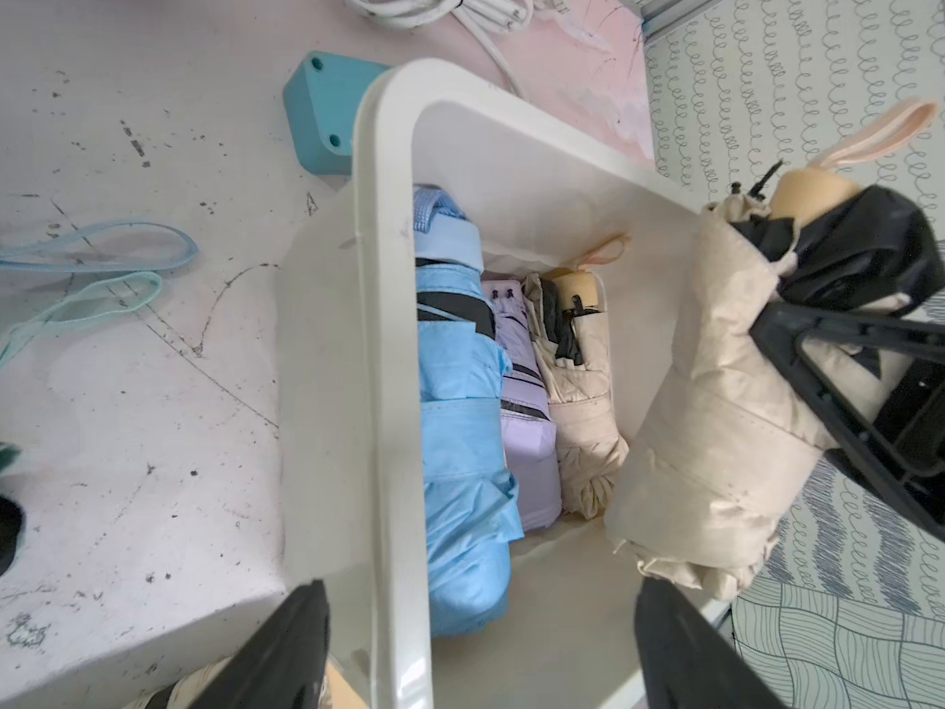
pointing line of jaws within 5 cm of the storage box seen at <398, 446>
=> yes
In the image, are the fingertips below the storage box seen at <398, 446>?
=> Yes.
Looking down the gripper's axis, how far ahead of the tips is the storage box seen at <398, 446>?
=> Roughly 0.033 m.
